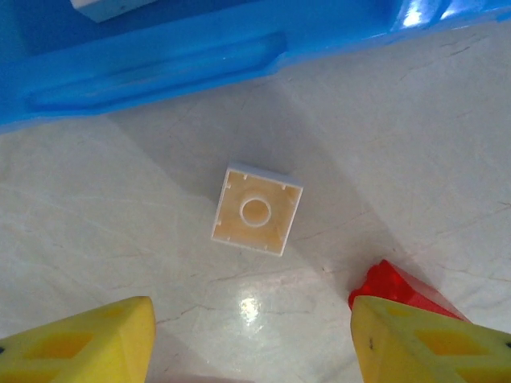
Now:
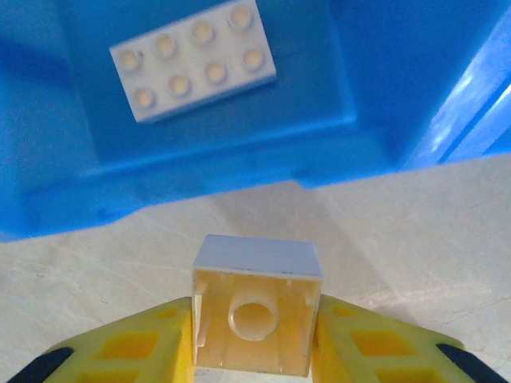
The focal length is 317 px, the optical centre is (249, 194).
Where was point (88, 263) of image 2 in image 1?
[35, 201]
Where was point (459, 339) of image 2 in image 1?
[441, 263]
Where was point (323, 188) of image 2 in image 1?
[299, 99]
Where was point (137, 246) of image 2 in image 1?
[91, 177]
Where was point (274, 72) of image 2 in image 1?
out of view
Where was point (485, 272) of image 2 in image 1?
[470, 187]
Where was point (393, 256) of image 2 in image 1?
[377, 174]
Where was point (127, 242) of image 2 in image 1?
[79, 173]
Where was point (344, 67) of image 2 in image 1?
out of view
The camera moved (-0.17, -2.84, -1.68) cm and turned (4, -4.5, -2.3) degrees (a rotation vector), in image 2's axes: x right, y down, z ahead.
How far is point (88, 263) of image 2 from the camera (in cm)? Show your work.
In image 1: (35, 201)
Lens distortion: small
With the camera's turn undone = (35, 201) rotated by (-4, 4.5, 2.3) degrees = (68, 215)
Shift in y = 215 − 263 = -48 px
Pixels from centre = 215 − 194 = 21 px
Depth = (focal length × move down − pixels from centre × move ahead) ÷ shift = (317 × (-2.84) − 21 × (-1.68)) ÷ (-48) = (-900.28 − (-35.28)) ÷ (-48) = -865 ÷ (-48) = 18.0 cm
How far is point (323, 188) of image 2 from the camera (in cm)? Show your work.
In image 1: (299, 99)
Lens distortion: small
With the camera's turn undone = (299, 99) rotated by (-4, 4.5, 2.3) degrees = (327, 124)
Shift in y = 124 − 188 = -64 px
Pixels from centre = 124 − 194 = -70 px
Depth = (focal length × move down − pixels from centre × move ahead) ÷ shift = (317 × (-2.84) − (-70) × (-1.68)) ÷ (-64) = (-900.28 − 117.6) ÷ (-64) = -1017.88 ÷ (-64) = 15.9 cm
